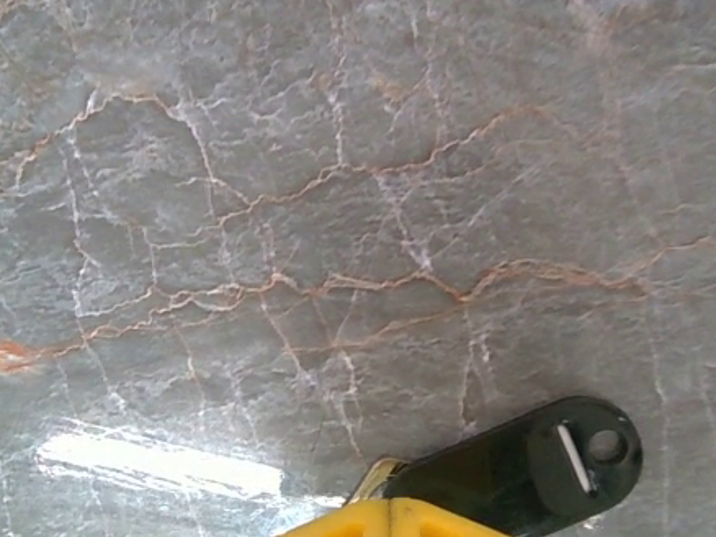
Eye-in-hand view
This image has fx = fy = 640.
How far from point column 461, row 442 is the black-tagged key @ column 535, row 467? Report lengths in mm.
13
Looking at this photo, what's the depth of the black-tagged key @ column 535, row 467? Report lengths in mm.
109
distance from camera to point column 684, row 306? Report lengths in mm.
107
Is point column 559, row 169 less than 300 millimetres from the camera?
yes
Less than 79 millimetres from the camera: is that where point column 461, row 442 is?
no
